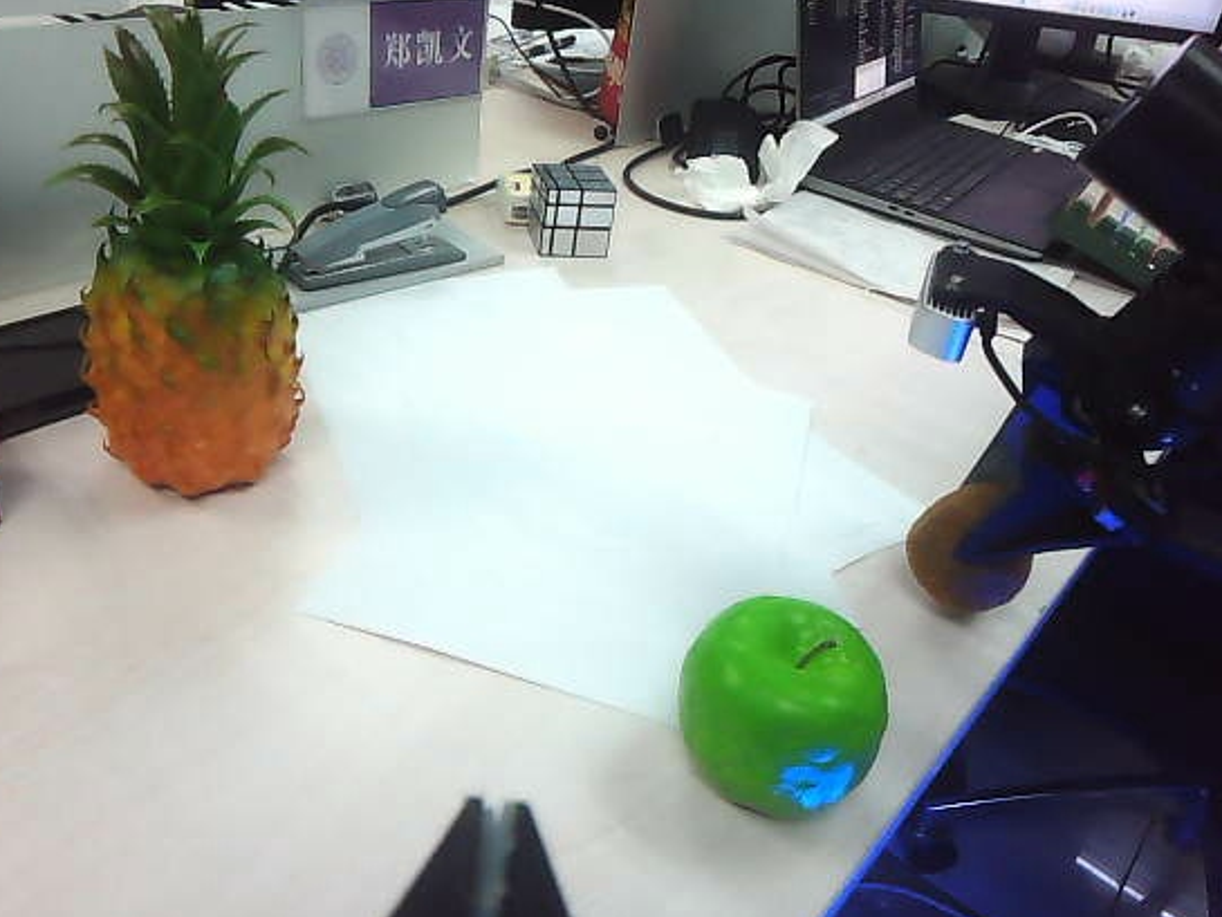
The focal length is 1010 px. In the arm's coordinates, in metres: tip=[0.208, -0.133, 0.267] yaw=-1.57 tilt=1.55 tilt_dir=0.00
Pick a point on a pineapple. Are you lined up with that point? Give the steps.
Pineapple: at (189, 330)
Where the gripper would land if lowered vertically: below the image
Offset right in the image ≈ -0.169 m
Offset up in the image ≈ 0.354 m
Image right, in the arm's axes = (cos(yaw), sin(yaw)) = (cos(-1.57), sin(-1.57)) = (0.001, -1.000)
Image up, in the arm's axes = (-sin(yaw), cos(yaw)) = (1.000, 0.001)
Move = offset right × image right + offset up × image up = -0.169 × (0.001, -1.000) + 0.354 × (1.000, 0.001) = (0.354, 0.169) m
Target = tip + move = (0.208, -0.133) + (0.354, 0.169) = (0.562, 0.036) m
Length of the move = √(0.354² + 0.169²) = 0.392 m
Lined up (within 0.02 m)? 0.392 ≥ 0.02, so no
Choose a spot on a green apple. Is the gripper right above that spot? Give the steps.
Green apple: at (783, 678)
Where the gripper would land if lowered vertically: below the image
Offset right in the image ≈ 0.088 m
Offset up in the image ≈ 0.209 m
Image right, in the arm's axes = (cos(yaw), sin(yaw)) = (cos(-1.57), sin(-1.57)) = (0.001, -1.000)
Image up, in the arm's axes = (-sin(yaw), cos(yaw)) = (1.000, 0.001)
Move = offset right × image right + offset up × image up = 0.088 × (0.001, -1.000) + 0.209 × (1.000, 0.001) = (0.209, -0.088) m
Target = tip + move = (0.208, -0.133) + (0.209, -0.088) = (0.417, -0.221) m
Length of the move = √(0.209² + (-0.088)²) = 0.227 m
Lined up (within 0.02 m)? 0.227 ≥ 0.02, so no
